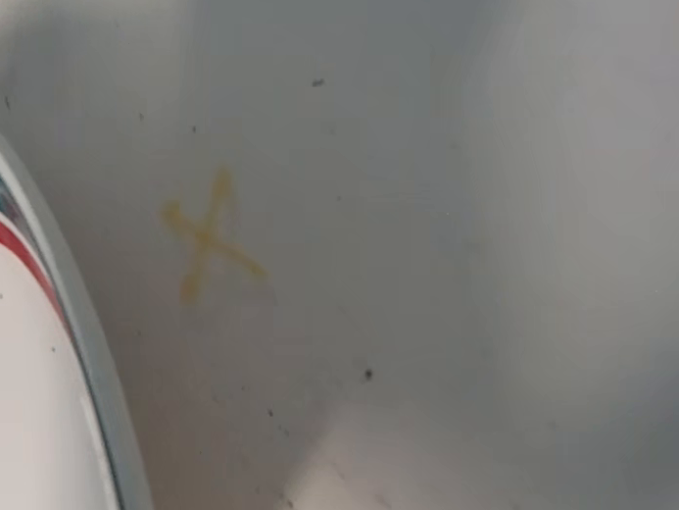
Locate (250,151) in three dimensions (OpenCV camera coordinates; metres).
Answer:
(-0.017, -0.017, 0.123)

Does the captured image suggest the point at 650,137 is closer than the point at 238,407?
Yes

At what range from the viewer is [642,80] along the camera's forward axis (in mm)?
98

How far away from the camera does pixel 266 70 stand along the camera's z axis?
0.12 m

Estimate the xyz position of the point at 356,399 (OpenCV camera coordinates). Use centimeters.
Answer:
(0.2, 2.4, 11.7)

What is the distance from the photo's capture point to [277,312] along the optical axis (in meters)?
0.12

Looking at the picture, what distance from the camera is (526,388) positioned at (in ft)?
0.34

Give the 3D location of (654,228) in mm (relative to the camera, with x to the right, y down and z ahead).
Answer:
(38, -2, 98)

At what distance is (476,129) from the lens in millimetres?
107

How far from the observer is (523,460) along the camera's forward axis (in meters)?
0.11

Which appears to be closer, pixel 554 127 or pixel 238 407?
pixel 554 127

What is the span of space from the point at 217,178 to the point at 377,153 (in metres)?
0.03

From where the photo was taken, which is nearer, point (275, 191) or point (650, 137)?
point (650, 137)

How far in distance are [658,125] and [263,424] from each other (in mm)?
74

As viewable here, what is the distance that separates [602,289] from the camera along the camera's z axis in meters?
0.10

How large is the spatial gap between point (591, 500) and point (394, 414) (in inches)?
1.14

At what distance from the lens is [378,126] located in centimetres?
11.3

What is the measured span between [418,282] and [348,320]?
0.044ft

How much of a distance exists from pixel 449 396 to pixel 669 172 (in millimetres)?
40

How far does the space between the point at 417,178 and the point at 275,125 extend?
27mm

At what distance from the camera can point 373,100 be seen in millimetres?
113
